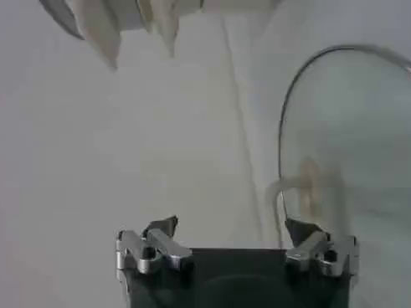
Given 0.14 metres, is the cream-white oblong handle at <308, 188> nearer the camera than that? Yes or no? no
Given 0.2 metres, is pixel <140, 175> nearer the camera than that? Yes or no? no
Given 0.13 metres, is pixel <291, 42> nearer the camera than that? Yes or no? no
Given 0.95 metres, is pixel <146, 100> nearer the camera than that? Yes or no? yes
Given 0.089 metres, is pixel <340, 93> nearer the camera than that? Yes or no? no
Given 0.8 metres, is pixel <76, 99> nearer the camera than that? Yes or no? yes
